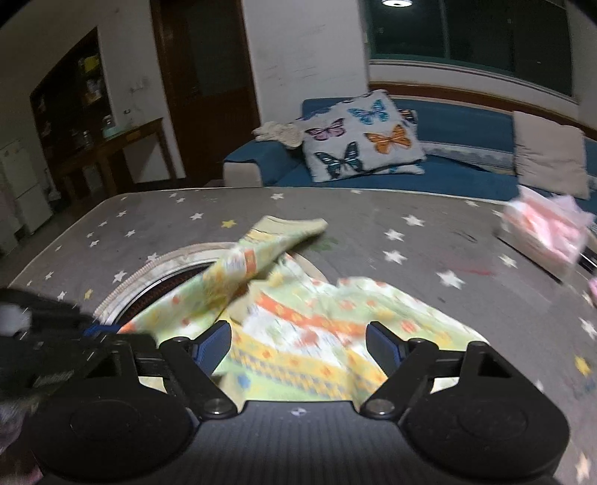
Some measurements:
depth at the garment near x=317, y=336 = 20 cm.
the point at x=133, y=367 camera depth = 7 cm.
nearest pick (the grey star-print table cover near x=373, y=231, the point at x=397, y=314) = The point at x=397, y=314.
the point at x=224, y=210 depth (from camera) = 46 cm.
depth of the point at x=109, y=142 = 162 cm.
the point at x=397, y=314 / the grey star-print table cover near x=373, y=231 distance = 16 cm.
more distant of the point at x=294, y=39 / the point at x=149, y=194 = The point at x=294, y=39.
